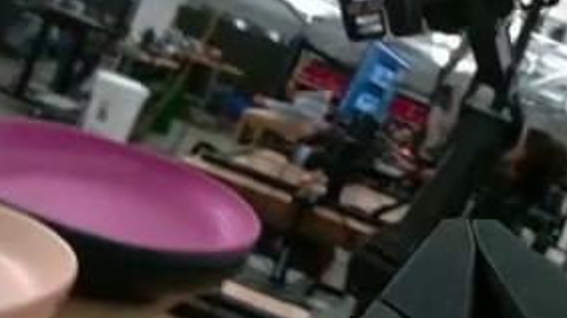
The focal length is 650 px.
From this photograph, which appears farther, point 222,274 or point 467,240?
point 222,274

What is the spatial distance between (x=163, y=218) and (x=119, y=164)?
0.06 m

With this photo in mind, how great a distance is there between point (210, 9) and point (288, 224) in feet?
13.93

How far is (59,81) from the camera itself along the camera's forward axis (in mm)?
5930

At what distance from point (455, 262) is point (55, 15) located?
6110 millimetres

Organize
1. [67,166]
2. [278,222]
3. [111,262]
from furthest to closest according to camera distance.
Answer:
[278,222] > [67,166] > [111,262]

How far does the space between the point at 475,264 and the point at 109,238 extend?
0.31m

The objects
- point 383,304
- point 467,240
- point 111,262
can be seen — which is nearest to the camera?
point 383,304

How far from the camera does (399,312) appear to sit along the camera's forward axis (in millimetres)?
71

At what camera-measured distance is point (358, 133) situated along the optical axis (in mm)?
1886

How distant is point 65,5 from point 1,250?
586.6 cm

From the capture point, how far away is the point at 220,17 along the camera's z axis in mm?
5711

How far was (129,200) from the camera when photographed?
501mm

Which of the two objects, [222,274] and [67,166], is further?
[67,166]

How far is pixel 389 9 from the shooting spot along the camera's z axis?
1.749 ft

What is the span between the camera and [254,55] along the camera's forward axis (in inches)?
223.62

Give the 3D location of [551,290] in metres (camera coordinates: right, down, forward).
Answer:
(0.031, 0.016, 0.073)

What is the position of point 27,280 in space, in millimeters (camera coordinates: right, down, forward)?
(-118, 57, 340)

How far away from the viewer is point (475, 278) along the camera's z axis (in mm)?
83

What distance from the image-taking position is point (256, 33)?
18.607 ft

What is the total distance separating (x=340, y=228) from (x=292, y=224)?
130 millimetres

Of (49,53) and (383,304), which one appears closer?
(383,304)

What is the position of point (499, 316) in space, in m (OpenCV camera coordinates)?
(0.027, 0.020, 0.079)
